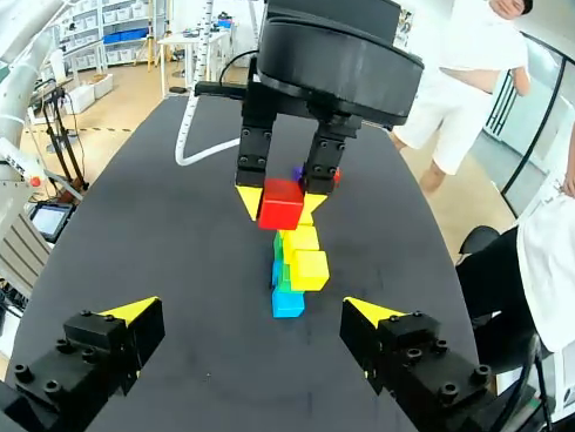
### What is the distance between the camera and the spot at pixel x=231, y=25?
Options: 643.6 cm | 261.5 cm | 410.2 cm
261.5 cm

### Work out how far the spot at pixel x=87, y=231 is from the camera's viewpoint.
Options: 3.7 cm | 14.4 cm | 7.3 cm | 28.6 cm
28.6 cm

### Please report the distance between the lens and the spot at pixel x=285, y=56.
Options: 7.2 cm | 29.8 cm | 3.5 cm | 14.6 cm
7.2 cm

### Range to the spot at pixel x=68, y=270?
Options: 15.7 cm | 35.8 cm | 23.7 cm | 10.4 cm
23.7 cm

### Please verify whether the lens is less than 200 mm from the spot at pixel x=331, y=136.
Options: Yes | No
Yes

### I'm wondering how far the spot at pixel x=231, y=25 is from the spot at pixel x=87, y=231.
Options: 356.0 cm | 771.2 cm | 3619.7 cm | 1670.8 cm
356.0 cm

